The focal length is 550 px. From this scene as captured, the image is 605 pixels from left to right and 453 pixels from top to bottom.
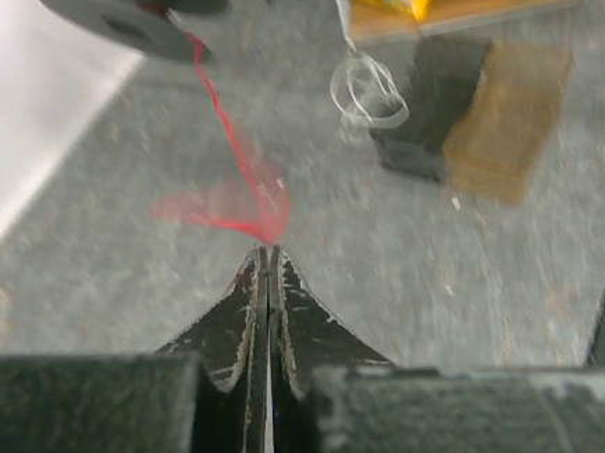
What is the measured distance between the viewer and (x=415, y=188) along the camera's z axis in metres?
0.605

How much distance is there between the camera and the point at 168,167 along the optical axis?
0.718m

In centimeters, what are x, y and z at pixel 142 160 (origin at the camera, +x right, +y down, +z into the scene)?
(-22.1, -9.1, 73.9)

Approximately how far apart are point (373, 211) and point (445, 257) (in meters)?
0.094

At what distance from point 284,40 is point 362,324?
452 mm

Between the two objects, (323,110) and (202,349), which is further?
(323,110)

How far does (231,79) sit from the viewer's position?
2.542ft

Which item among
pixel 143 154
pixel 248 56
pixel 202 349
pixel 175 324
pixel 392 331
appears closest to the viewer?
pixel 202 349

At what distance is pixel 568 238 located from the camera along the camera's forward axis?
534 mm

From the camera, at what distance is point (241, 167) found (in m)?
0.684

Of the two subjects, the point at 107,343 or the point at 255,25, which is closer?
the point at 107,343

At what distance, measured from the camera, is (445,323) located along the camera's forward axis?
523 millimetres

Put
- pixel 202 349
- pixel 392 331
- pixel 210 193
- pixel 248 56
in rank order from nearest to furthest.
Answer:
pixel 202 349 → pixel 392 331 → pixel 210 193 → pixel 248 56

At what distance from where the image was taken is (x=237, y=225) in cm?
64.1

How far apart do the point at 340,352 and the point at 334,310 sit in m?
0.479

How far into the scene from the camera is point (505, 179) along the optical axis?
557mm

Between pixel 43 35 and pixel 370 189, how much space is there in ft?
1.684

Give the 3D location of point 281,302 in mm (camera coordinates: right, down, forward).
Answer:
(-4, 14, 106)

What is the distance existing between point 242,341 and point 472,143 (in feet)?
1.867

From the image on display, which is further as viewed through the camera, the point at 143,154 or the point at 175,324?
the point at 143,154

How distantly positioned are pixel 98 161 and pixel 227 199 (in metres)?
0.229

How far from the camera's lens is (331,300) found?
1.847 ft

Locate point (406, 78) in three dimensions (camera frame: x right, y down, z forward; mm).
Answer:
(123, -176, 642)
